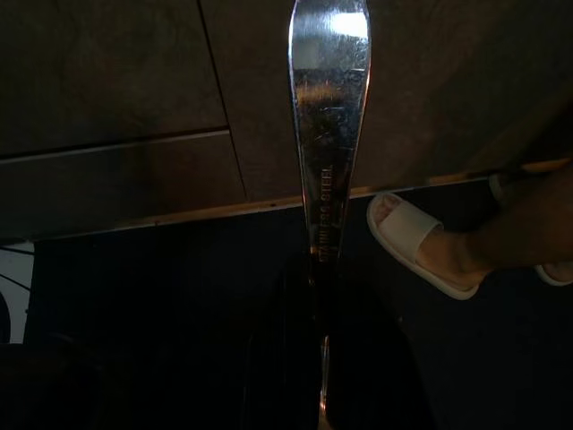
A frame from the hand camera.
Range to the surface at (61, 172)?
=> 519 mm
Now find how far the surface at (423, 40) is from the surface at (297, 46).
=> 386 mm
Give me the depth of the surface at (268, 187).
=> 656 mm
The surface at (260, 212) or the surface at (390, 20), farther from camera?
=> the surface at (260, 212)
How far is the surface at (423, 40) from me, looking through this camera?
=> 392 mm
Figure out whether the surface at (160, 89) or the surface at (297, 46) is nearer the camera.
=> the surface at (297, 46)
